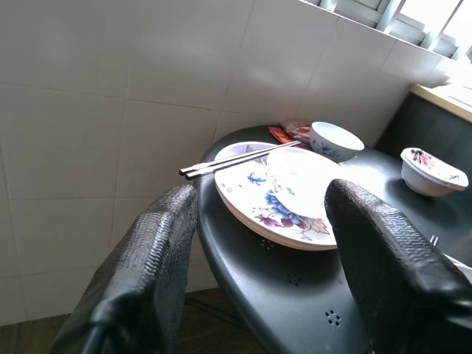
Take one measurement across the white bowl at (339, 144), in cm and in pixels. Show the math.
Actual size ≈ 9.5 cm
Endpoints: (310, 131), (356, 153)
Apparent size = √((356 - 310)² + (153 - 131)²) = 51 px
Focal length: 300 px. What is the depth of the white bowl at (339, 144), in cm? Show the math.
Distance from the camera = focal length × actual size / apparent size = 300 × 9.5 / 51 = 55.9 cm
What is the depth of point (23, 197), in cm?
58.1
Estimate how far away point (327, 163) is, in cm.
46.1
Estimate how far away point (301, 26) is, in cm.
57.2
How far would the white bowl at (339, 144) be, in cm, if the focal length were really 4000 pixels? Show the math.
Distance from the camera = focal length × actual size / apparent size = 4000 × 9.5 / 51 = 745.1 cm
